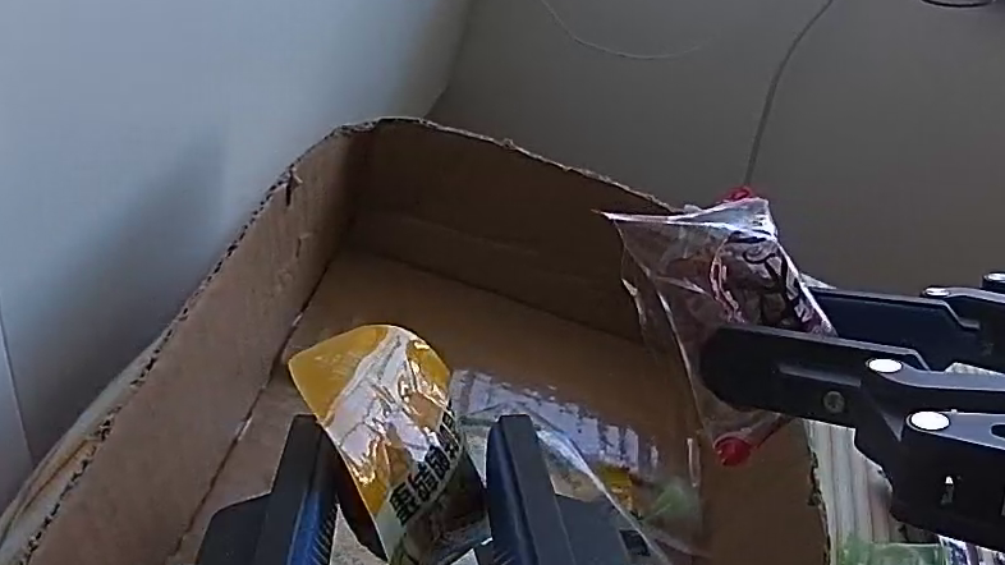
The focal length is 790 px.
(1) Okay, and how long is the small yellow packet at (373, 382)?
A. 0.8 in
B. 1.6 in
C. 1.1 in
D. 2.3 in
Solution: B
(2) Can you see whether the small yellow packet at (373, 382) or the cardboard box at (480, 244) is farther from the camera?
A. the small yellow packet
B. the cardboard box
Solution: B
